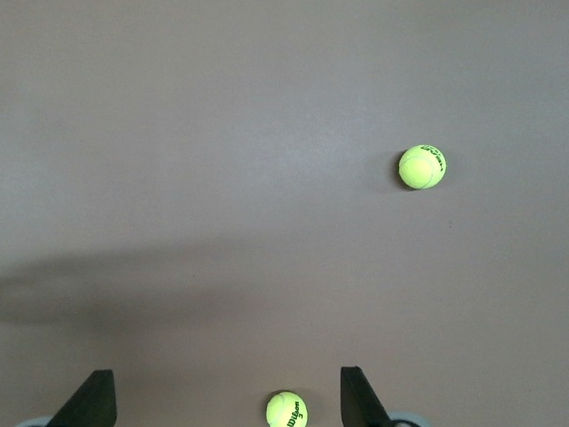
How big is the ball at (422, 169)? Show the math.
Actual span ≈ 6.3 cm
Endpoints: (422, 145), (422, 188)
Span in pixels = 188 − 145 = 43 px
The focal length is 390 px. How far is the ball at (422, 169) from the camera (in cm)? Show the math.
Depth = focal length × actual span ÷ span in pixels = 390 × 6.3 ÷ 43 = 57.1 cm
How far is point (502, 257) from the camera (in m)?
0.635
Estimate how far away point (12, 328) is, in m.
0.654
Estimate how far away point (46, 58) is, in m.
0.597
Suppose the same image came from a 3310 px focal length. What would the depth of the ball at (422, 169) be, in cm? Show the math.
Depth = focal length × actual span ÷ span in pixels = 3310 × 6.3 ÷ 43 = 485.0 cm
